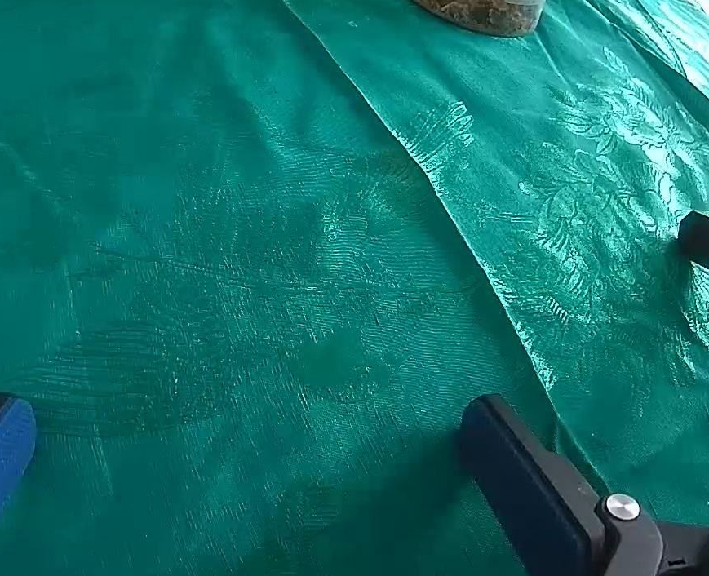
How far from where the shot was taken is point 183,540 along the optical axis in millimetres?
95

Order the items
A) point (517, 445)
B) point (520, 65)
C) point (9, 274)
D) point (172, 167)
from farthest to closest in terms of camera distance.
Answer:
point (520, 65) > point (172, 167) > point (9, 274) > point (517, 445)

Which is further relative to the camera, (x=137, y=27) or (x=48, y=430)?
(x=137, y=27)

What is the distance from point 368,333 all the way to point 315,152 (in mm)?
66

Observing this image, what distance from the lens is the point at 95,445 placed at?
0.101 m

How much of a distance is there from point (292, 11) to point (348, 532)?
0.700 ft

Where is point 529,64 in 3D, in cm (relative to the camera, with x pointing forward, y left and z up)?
(21.9, -9.1, 10.5)

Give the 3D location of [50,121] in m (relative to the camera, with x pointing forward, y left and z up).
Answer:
(0.150, 0.108, 0.060)

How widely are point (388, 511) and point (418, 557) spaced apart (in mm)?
14

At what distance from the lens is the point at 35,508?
0.089 m

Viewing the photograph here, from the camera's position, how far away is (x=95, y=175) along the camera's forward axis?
0.461 feet

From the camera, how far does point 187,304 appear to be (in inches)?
4.90

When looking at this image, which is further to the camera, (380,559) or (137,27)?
(137,27)

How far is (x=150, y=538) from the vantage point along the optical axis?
3.68 inches

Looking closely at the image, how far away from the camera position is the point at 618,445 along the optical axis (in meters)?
0.125

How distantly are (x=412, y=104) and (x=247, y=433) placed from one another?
0.445 feet

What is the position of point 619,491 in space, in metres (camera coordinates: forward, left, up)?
(0.117, -0.076, -0.056)

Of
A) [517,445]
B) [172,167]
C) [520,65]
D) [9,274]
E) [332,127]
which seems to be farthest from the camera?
[520,65]

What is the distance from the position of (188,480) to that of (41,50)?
0.633 feet

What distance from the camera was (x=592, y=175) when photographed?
18.2 cm

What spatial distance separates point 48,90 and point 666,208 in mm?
256

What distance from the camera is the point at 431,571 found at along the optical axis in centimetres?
10.2
